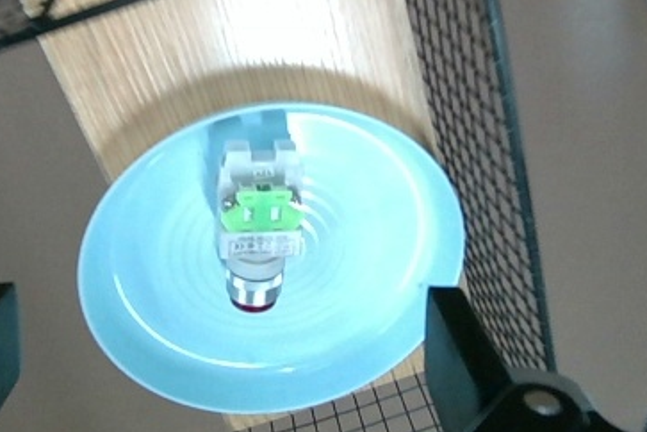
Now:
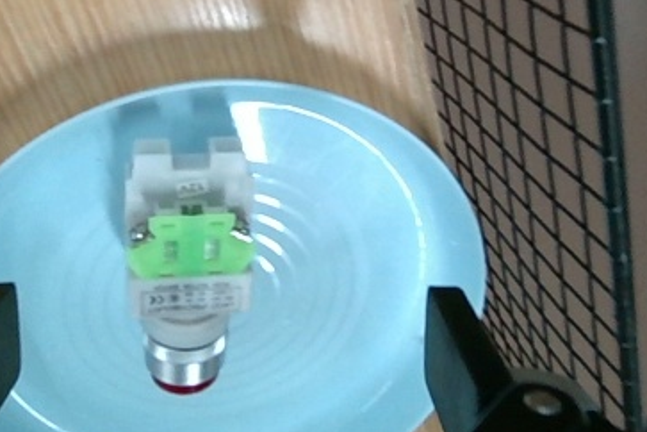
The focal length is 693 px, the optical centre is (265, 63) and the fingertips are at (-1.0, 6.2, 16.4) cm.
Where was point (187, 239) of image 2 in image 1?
[260, 207]
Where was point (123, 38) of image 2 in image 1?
[218, 72]
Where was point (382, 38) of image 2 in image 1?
[392, 73]
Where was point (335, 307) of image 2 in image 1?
[359, 259]
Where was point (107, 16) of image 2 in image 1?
[208, 58]
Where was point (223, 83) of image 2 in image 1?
[284, 105]
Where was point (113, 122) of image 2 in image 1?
[208, 128]
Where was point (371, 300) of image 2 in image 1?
[384, 255]
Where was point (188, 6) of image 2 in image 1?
[260, 51]
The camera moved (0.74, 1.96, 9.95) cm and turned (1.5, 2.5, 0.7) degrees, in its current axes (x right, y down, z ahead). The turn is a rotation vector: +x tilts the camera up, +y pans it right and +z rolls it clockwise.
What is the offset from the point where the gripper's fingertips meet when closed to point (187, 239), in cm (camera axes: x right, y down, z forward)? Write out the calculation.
In image 1: (260, 207)
Lens distortion: small
Without the rotation = (260, 207) rotated by (-1.5, -2.5, -0.7) degrees = (231, 226)
Disparity in x = 231 - 187 = 44 px
Pixels from centre = 231 - 265 = -34 px
Depth = (focal length * move right - pixels from centre * move ahead) / disparity = (693 * 0.74 - (-34) * 9.95) / 44 = (512.82 - (-338.3)) / 44 = 851.12 / 44 = 19.3 cm
Right of the camera = (x - centre x) * depth / focal length = (187 - 265) * 19.3 / 693 = -2.2 cm
Down from the camera = (y - centre y) * depth / focal length = (239 - 63) * 19.3 / 693 = 4.9 cm
From the fingertips = (right, down, depth) - fingertips = (-2.2, 4.9, 19.3) - (-1.0, 6.2, 16.4) = (-1.2, -1.3, 2.9) cm
Between the fingers? no
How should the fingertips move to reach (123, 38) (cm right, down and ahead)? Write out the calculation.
In image 1: (218, 72)
Lens distortion: small
Without the rotation = (218, 72) rotated by (-1.5, -2.5, -0.7) degrees = (188, 91)
Disparity in x = 188 - 123 = 65 px
Pixels from centre = 188 - 265 = -77 px
Depth = (focal length * move right - pixels from centre * move ahead) / disparity = (693 * 0.74 - (-77) * 9.95) / 65 = (512.82 - (-766.15)) / 65 = 1278.97 / 65 = 19.7 cm
Right of the camera = (x - centre x) * depth / focal length = (123 - 265) * 19.7 / 693 = -4.0 cm
Down from the camera = (y - centre y) * depth / focal length = (38 - 63) * 19.7 / 693 = -0.7 cm
From the fingertips = (right, down, depth) - fingertips = (-4.0, -0.7, 19.7) - (-1.0, 6.2, 16.4) = (-3.0, -6.9, 3.3) cm
Between the fingers? no
